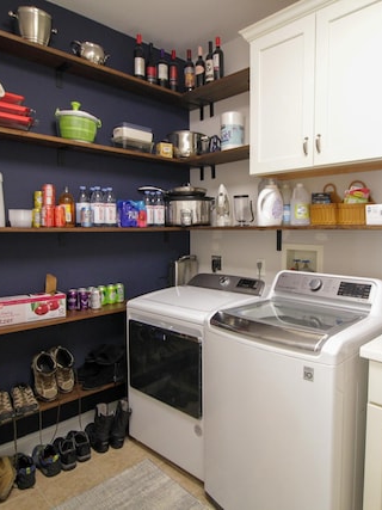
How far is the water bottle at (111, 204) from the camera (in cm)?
214.3
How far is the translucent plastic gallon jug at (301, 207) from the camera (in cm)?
194.7
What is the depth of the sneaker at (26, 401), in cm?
190.5
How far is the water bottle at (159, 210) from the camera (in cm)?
239.6
